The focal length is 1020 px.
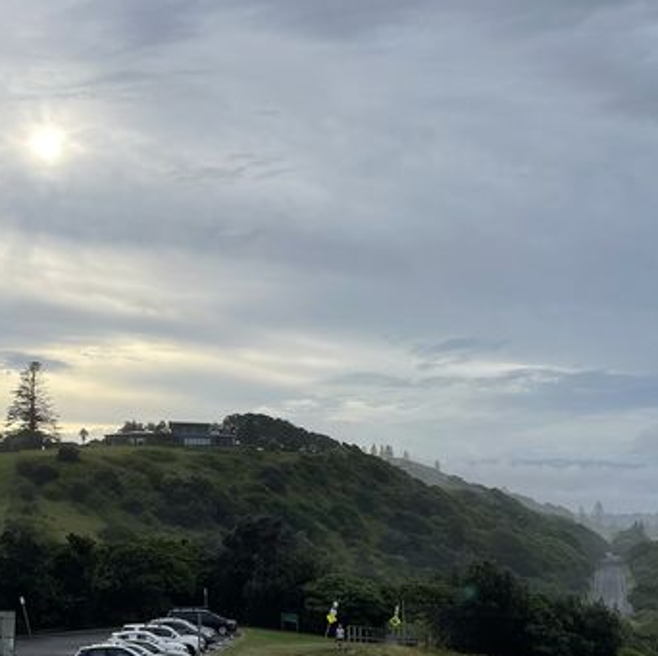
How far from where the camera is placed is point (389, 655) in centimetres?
5380

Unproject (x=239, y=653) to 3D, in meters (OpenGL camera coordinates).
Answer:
(-4.48, -16.34, -50.25)

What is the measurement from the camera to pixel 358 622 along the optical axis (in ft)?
226

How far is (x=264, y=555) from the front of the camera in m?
74.2

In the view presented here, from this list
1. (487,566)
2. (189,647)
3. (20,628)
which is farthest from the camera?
(487,566)

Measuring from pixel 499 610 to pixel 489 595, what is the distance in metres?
1.24

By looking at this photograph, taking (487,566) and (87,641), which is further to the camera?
(487,566)

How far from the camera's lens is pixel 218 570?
75169 mm

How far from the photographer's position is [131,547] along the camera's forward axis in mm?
72182

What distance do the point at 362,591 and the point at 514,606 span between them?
11593 millimetres

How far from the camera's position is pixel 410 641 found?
67600 mm

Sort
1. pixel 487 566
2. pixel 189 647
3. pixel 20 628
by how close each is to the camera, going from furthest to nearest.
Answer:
pixel 487 566 → pixel 20 628 → pixel 189 647

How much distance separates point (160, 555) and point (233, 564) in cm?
588

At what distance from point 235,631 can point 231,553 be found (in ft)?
37.0

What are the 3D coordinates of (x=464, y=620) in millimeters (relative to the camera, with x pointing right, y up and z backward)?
(9833, -21504, -74504)

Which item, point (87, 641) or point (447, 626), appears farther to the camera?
point (447, 626)

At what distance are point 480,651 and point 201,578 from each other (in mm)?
21002

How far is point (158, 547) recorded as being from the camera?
73.7m

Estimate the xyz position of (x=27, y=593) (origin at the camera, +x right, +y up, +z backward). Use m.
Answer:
(-19.63, -17.46, -64.96)

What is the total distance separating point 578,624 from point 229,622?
1052 inches

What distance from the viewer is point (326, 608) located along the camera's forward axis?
6850 centimetres

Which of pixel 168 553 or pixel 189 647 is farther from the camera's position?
pixel 168 553

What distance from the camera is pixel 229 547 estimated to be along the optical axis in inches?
2974
